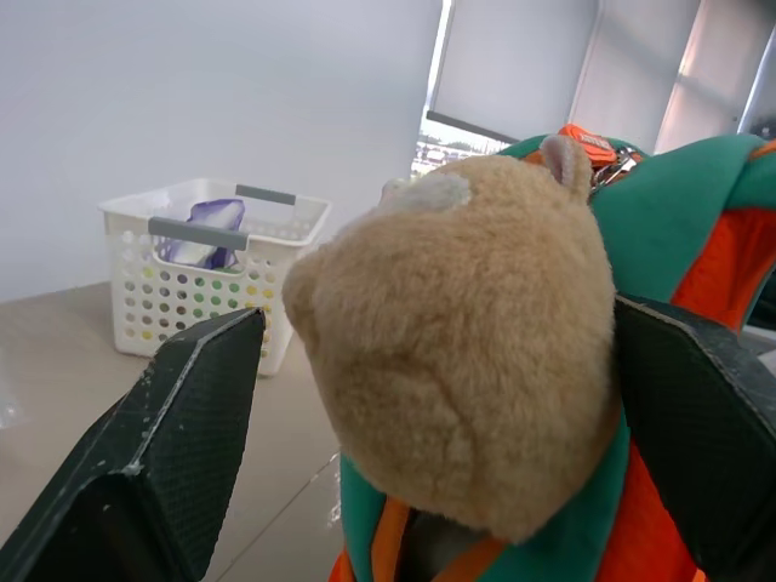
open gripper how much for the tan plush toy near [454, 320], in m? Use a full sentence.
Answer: Side to side, the width of the tan plush toy near [454, 320] is about 0.056 metres.
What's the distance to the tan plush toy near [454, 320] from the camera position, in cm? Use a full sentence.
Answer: Looking through the camera, the tan plush toy near [454, 320] is about 7.6 centimetres away.
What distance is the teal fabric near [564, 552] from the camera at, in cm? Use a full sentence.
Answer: Seen from the camera, the teal fabric near [564, 552] lies at a depth of 9.2 centimetres.
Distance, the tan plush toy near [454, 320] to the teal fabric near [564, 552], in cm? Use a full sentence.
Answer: As the crow flies, the tan plush toy near [454, 320] to the teal fabric near [564, 552] is 5.4 centimetres.
